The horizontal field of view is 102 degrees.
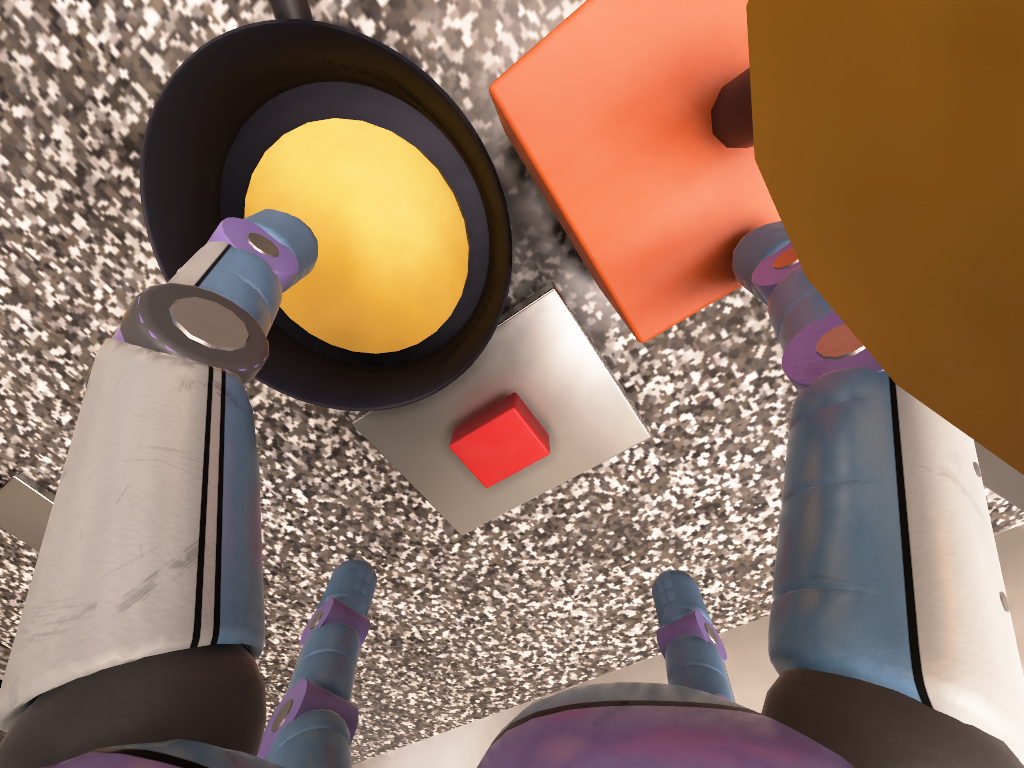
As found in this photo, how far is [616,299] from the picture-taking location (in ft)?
0.492

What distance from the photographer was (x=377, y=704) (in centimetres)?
44.8

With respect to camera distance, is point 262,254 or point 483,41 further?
point 483,41

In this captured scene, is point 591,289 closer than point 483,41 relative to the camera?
No

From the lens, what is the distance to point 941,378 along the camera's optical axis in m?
0.026

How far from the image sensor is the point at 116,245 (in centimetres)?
24.5

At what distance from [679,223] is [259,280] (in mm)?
126

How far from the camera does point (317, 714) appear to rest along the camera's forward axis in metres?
0.128

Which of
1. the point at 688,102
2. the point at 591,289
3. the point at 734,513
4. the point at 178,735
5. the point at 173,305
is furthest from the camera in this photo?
the point at 734,513

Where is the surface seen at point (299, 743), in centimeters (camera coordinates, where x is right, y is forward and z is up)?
(-6.0, 11.7, -10.2)

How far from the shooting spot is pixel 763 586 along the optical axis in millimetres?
352

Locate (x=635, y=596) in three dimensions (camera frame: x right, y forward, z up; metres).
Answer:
(0.108, 0.362, -0.186)

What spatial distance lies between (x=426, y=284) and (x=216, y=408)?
0.182m

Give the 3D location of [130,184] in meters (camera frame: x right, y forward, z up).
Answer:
(-0.213, 0.230, 0.111)

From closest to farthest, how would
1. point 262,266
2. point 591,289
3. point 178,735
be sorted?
point 178,735, point 262,266, point 591,289

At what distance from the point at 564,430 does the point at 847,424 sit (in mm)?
210

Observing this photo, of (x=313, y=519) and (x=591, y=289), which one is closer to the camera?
(x=591, y=289)

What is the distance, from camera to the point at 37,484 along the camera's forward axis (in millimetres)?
324

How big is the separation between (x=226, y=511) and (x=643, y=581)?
36.6 cm

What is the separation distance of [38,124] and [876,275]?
0.360 m

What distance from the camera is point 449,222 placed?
222 mm

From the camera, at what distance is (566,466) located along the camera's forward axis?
0.926 ft
